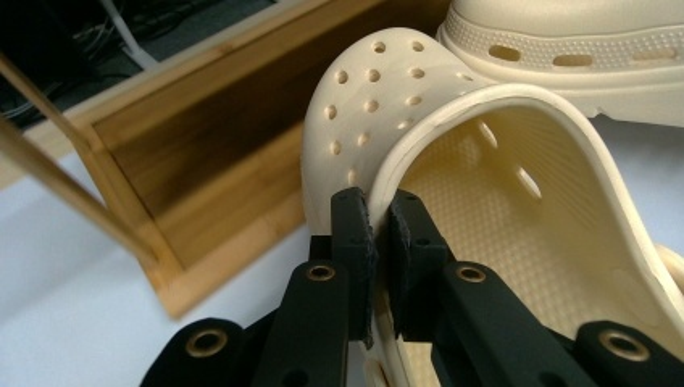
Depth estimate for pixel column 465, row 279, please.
Approximately 6.7 centimeters.
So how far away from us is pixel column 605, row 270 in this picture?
Roughly 11.8 centimeters from the viewpoint.
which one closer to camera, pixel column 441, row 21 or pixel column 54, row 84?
Should be pixel column 441, row 21.
